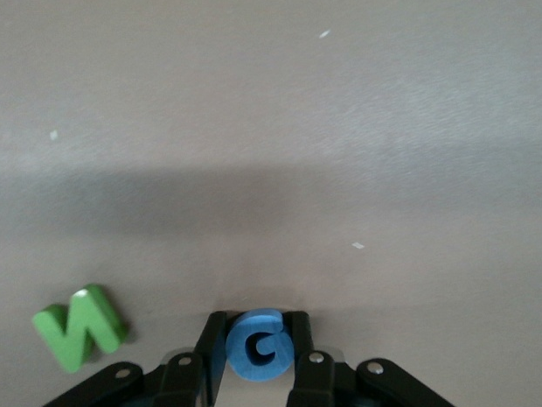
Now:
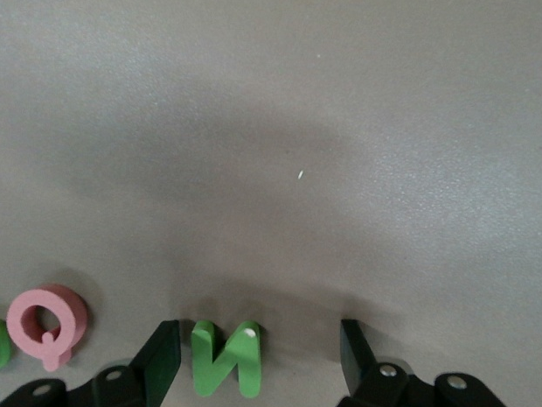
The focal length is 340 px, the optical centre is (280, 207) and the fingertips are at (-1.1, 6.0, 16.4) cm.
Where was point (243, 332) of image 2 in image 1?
[76, 295]
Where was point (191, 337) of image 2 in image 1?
[34, 320]
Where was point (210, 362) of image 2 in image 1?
[62, 336]
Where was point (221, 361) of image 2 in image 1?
[72, 331]
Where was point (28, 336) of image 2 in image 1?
out of view
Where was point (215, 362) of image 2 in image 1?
[67, 335]
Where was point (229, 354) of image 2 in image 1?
[74, 321]
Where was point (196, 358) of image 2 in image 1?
[48, 339]
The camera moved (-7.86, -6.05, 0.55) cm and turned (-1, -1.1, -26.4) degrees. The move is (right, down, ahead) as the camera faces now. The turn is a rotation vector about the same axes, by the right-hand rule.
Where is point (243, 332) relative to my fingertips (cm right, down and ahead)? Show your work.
Match in image 1: (76, 295)
Lens distortion: small
Without the rotation = (76, 295) rotated by (1, 1.1, 26.4) degrees = (69, 191)
Parallax in x = 69 - 243 = -174 px
Pixels from centre = 69 - 280 = -211 px
Depth = (focal length * move right - pixels from centre * move ahead) / parallax = (340 * (-7.86) - (-211) * 0.55) / (-174) = (-2672.4 - (-116.05)) / (-174) = -2556.35 / (-174) = 14.7 cm
Right of the camera = (x - centre x) * depth / focal length = (243 - 280) * 14.7 / 340 = -1.6 cm
Down from the camera = (y - centre y) * depth / focal length = (332 - 207) * 14.7 / 340 = 5.4 cm
From the fingertips = (right, down, depth) - fingertips = (-1.6, 5.4, 14.7) - (-1.1, 6.0, 16.4) = (-0.5, -0.6, -1.7) cm
Between the fingers? yes
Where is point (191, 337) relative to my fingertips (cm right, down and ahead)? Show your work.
Match in image 1: (34, 320)
Lens distortion: small
Without the rotation = (34, 320) rotated by (1, 1.1, 26.4) degrees = (22, 195)
Parallax in x = 22 - 191 = -169 px
Pixels from centre = 22 - 280 = -258 px
Depth = (focal length * move right - pixels from centre * move ahead) / parallax = (340 * (-7.86) - (-258) * 0.55) / (-169) = (-2672.4 - (-141.9)) / (-169) = -2530.5 / (-169) = 15.0 cm
Right of the camera = (x - centre x) * depth / focal length = (191 - 280) * 15.0 / 340 = -3.9 cm
Down from the camera = (y - centre y) * depth / focal length = (337 - 207) * 15.0 / 340 = 5.7 cm
From the fingertips = (right, down, depth) - fingertips = (-3.9, 5.7, 15.0) - (-1.1, 6.0, 16.4) = (-2.8, -0.3, -1.4) cm
Between the fingers? maybe
